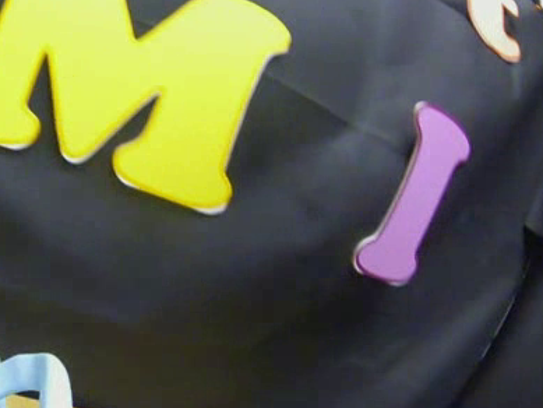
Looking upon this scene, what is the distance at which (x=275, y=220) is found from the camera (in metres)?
0.57

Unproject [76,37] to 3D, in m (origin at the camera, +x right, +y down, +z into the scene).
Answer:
(-0.183, -0.209, 0.418)

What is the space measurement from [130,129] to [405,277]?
502 mm

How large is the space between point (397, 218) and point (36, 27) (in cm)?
55.4

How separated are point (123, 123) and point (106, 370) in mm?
354

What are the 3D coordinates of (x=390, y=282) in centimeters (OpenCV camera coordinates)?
(20.2, 12.9, 70.9)

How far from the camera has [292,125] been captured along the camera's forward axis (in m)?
0.56

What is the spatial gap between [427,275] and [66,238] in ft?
1.99

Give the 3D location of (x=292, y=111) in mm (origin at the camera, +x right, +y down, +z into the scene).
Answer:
(34, -129, 559)

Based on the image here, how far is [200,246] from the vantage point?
53.1cm

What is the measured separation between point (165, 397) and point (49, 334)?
210 millimetres

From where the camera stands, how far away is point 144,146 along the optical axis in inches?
18.66

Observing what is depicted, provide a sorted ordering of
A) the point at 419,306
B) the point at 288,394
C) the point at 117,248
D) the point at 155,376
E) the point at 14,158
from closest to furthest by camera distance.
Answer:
the point at 14,158 → the point at 117,248 → the point at 155,376 → the point at 288,394 → the point at 419,306

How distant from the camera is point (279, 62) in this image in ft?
1.78

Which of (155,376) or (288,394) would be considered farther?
(288,394)

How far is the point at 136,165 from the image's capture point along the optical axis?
473 millimetres

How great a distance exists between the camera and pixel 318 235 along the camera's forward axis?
0.61m

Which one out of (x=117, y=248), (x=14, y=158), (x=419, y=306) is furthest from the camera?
(x=419, y=306)

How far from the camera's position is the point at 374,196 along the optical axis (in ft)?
2.12

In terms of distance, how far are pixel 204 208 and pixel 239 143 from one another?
9.8cm

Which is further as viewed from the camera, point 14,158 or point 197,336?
point 197,336

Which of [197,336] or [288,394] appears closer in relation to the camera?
[197,336]

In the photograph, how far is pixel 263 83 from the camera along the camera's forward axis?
53.4 centimetres
